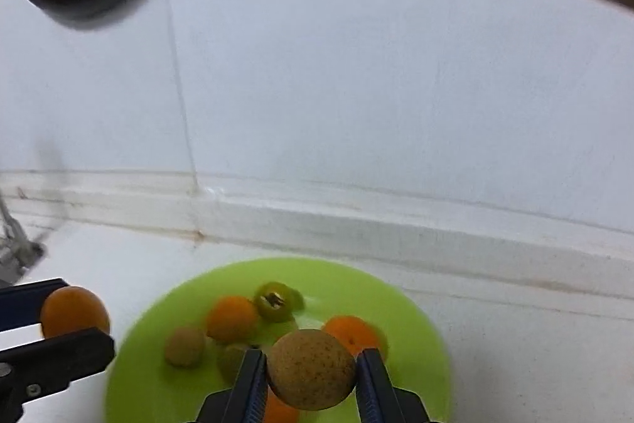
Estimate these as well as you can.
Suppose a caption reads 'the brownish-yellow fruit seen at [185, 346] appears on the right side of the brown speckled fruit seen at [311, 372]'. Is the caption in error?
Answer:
yes
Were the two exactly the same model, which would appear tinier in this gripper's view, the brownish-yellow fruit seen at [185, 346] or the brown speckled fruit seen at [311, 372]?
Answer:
the brownish-yellow fruit
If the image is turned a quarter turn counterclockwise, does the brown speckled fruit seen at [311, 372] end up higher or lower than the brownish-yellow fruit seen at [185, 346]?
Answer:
higher
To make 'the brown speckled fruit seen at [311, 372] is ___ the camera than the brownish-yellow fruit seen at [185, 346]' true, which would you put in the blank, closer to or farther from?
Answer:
closer to
